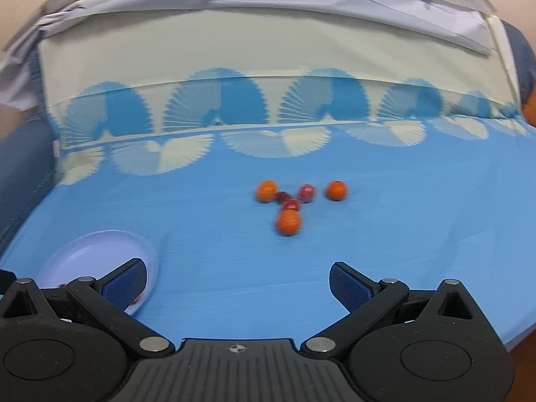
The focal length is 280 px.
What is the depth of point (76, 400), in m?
0.035
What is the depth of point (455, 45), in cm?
63.1
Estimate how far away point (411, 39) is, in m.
0.639
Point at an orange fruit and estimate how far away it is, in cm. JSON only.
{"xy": [289, 220], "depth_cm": 41.9}
